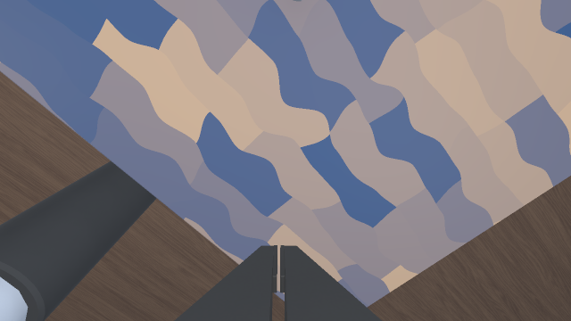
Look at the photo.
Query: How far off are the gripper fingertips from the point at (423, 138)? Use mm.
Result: 148 millimetres
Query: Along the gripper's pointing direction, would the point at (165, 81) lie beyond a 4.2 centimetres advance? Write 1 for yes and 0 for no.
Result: 1
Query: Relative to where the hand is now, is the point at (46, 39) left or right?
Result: left
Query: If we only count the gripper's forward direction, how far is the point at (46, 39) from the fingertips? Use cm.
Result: 10.5 centimetres
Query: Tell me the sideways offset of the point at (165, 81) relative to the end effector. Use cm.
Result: left by 7.6 centimetres
